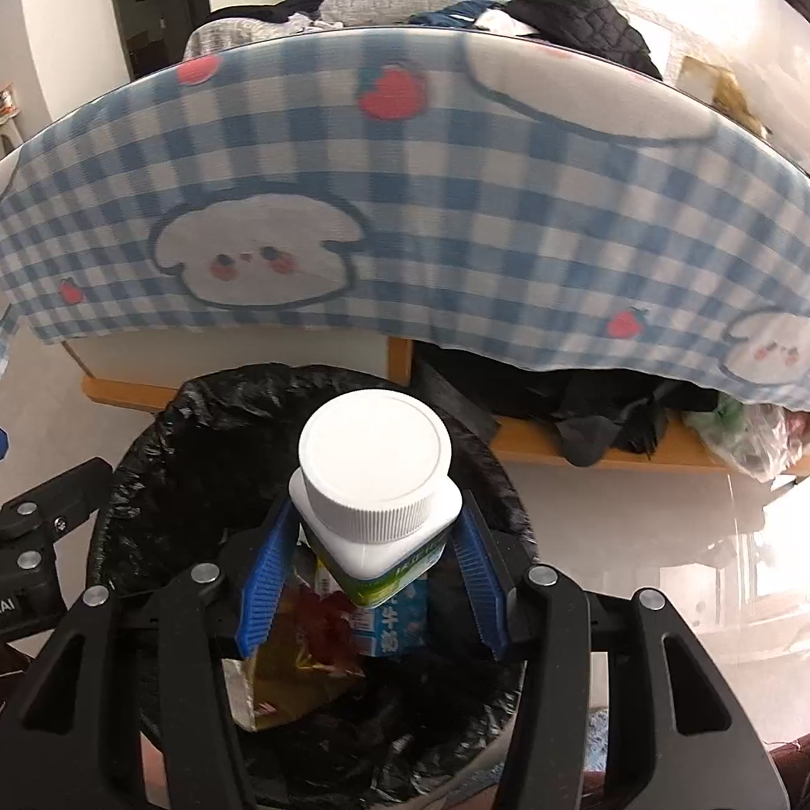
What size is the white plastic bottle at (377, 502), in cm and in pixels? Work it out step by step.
True size ≈ 4.8 cm
Endpoints: (354, 391), (391, 570)
Size in pixels = √((391 - 354)² + (570 - 391)²) = 183 px
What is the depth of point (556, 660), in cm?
4.7
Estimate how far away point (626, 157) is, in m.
0.098
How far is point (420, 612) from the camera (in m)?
0.317
